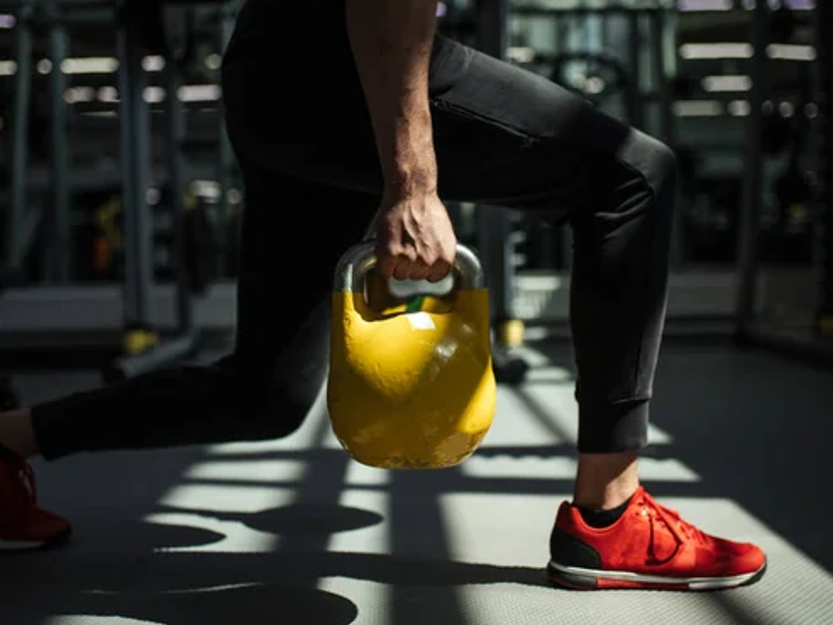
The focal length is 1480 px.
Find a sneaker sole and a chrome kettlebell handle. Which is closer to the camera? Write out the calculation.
Sneaker sole: pixel (642, 580), depth ~ 204.6 cm
Chrome kettlebell handle: pixel (369, 261), depth ~ 180.3 cm
Compare the depths: 180.3 < 204.6
Closer: chrome kettlebell handle
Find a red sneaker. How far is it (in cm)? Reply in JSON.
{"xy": [647, 553], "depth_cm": 203.4}
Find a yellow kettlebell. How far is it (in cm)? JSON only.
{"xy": [410, 366], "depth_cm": 174.6}
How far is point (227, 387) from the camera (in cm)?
212.7
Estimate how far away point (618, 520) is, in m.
2.03
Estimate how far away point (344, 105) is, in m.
1.85
